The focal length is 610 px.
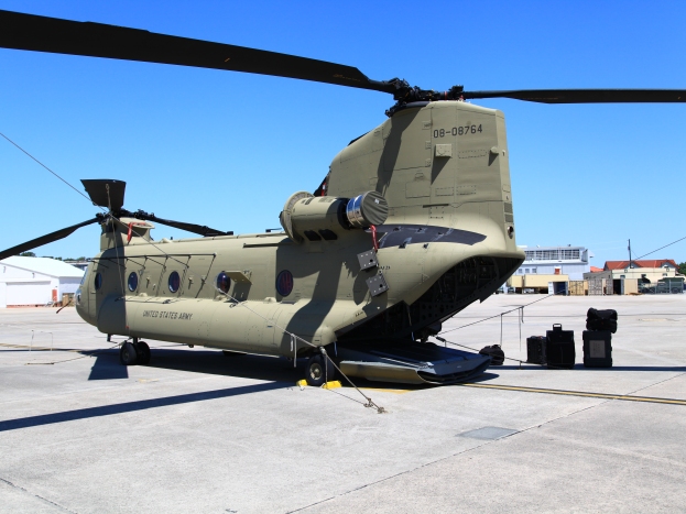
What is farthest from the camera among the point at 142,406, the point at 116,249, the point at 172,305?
the point at 116,249

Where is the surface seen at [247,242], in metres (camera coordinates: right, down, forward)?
(-2.14, -0.32, 13.67)

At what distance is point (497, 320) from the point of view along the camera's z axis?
99.4 feet

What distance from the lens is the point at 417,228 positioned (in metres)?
11.1

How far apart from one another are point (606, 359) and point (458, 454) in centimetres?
777

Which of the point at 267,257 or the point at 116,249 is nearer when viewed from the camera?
the point at 267,257

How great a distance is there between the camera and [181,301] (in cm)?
1438

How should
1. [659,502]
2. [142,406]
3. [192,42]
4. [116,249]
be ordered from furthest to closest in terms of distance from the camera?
[116,249]
[142,406]
[192,42]
[659,502]

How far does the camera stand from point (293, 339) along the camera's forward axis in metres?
11.4

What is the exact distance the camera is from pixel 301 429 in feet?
25.9

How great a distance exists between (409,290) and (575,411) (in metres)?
3.26

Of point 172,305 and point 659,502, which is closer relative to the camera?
point 659,502

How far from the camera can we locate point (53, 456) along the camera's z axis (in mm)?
6741

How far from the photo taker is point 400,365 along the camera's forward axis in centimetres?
1064

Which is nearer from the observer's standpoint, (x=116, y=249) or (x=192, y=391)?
(x=192, y=391)

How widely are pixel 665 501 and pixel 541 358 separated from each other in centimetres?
882

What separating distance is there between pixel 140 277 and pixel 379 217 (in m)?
7.94

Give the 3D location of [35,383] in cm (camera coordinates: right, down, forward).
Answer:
(-618, 255, 1232)

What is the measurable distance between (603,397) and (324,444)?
4965 mm

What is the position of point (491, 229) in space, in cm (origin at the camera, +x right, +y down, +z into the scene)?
(256, -47, 1057)

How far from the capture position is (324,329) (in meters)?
11.1

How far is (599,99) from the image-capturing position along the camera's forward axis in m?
10.2

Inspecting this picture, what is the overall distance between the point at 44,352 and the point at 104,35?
598 inches
